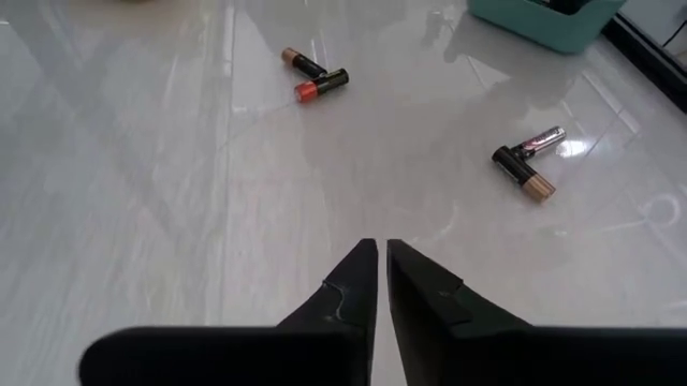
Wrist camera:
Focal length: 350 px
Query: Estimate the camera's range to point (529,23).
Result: Maybe 0.351 meters.
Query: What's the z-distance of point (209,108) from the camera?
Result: Estimated at 0.291 meters.
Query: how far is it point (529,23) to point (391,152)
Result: About 0.223 meters apart.
